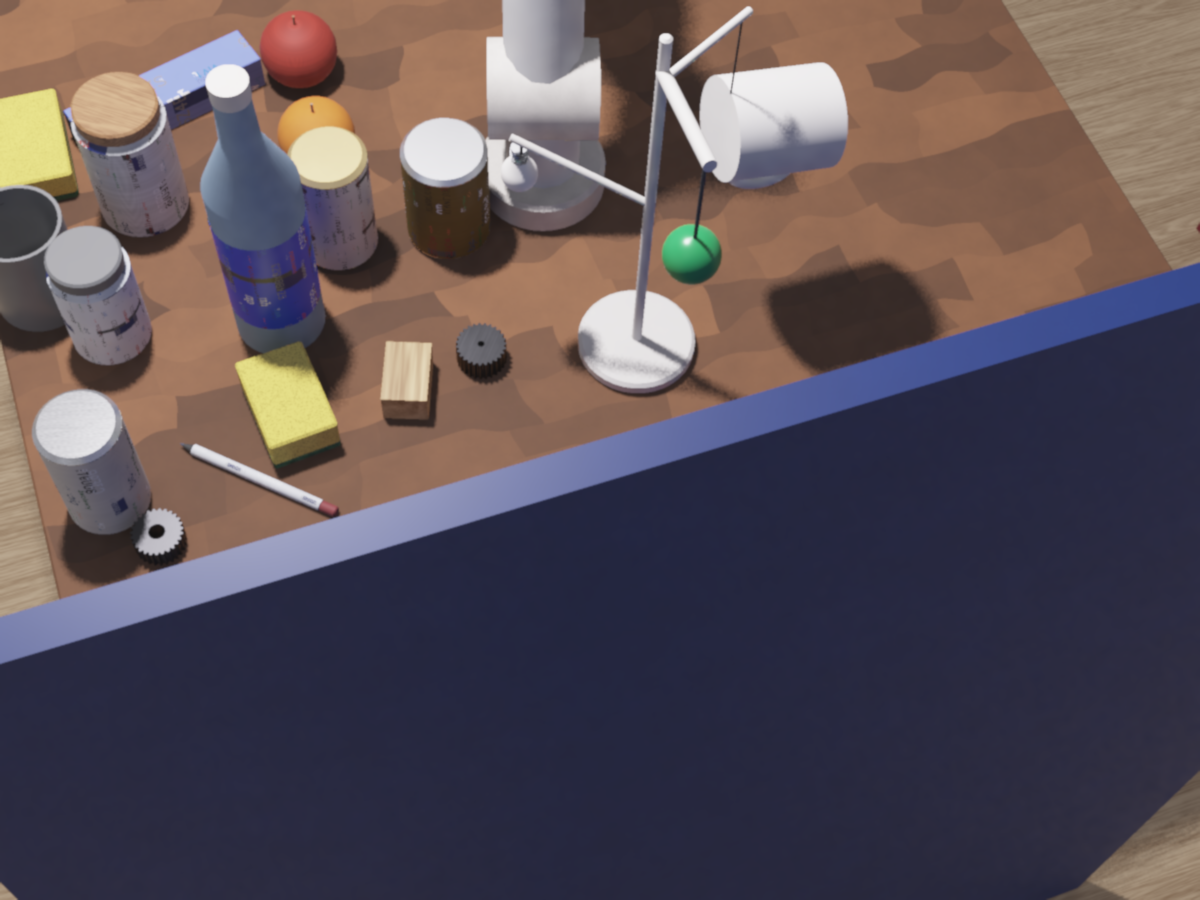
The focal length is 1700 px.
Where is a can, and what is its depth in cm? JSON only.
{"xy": [92, 461], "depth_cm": 126.3}
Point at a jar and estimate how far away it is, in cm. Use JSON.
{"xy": [97, 295], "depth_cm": 135.7}
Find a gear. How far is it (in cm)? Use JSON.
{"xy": [156, 528], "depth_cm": 135.4}
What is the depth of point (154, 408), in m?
1.423
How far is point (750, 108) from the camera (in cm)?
128.0
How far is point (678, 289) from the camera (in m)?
1.502
